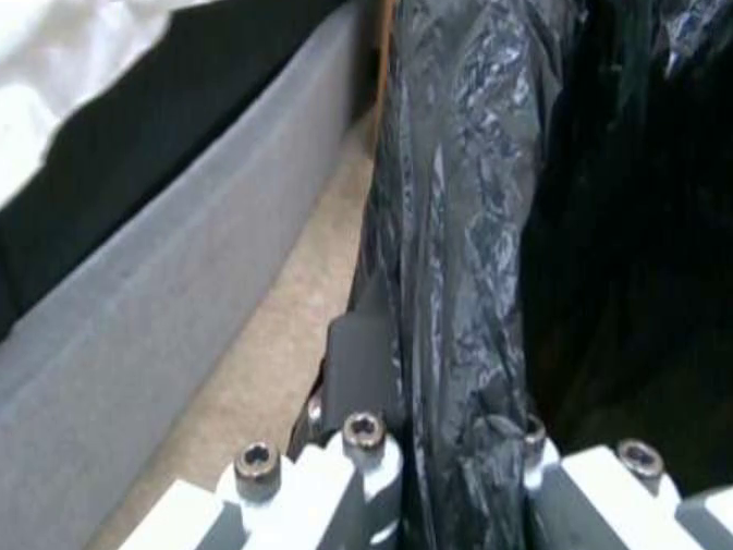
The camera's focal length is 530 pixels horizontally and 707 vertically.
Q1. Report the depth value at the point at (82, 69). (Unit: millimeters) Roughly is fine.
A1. 317 millimeters or so.

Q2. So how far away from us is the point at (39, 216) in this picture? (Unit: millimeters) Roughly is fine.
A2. Around 389 millimeters.

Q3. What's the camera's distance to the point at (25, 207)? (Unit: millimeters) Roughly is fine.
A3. Maybe 374 millimeters.

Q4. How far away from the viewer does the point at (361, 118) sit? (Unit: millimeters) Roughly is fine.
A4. About 1117 millimeters.

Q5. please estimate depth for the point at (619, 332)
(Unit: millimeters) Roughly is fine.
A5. Close to 202 millimeters.

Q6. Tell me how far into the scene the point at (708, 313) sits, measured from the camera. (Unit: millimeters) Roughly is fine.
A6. It's roughly 197 millimeters from the lens.

